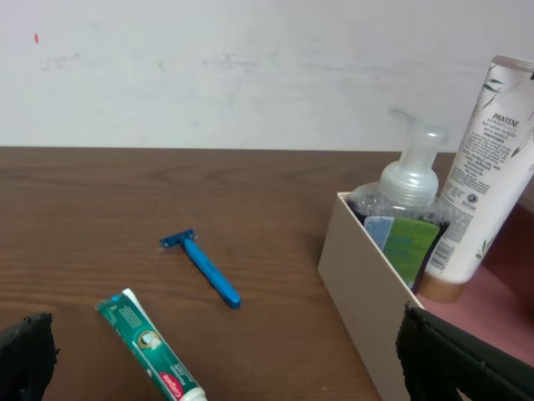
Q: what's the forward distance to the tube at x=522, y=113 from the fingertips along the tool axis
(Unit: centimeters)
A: 18.6
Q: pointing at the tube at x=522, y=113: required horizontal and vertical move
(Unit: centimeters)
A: 21.6 right; 1.7 up
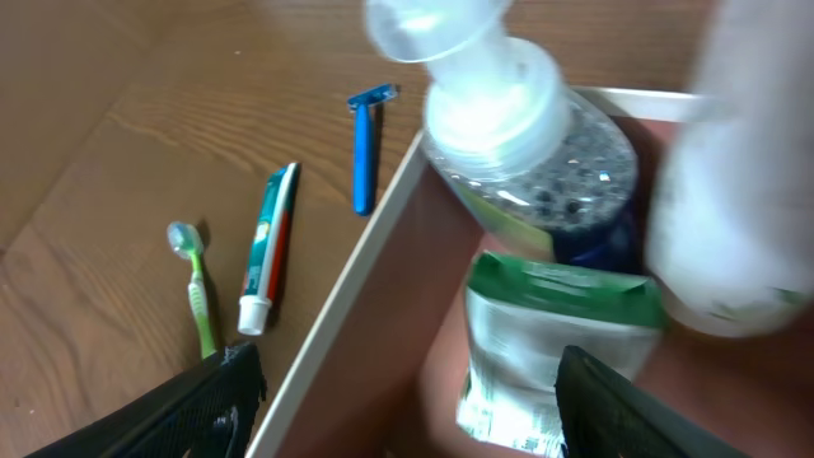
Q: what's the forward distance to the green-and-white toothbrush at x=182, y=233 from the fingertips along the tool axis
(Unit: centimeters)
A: 25.6
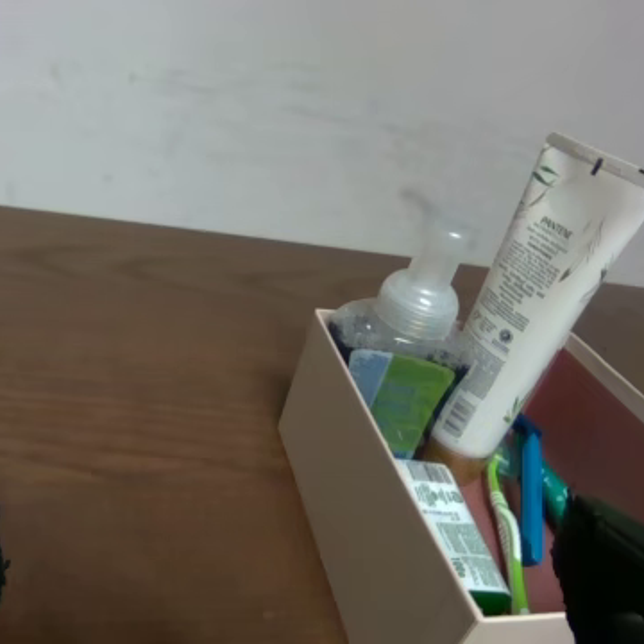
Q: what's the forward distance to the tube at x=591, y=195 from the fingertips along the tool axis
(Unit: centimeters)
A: 21.3
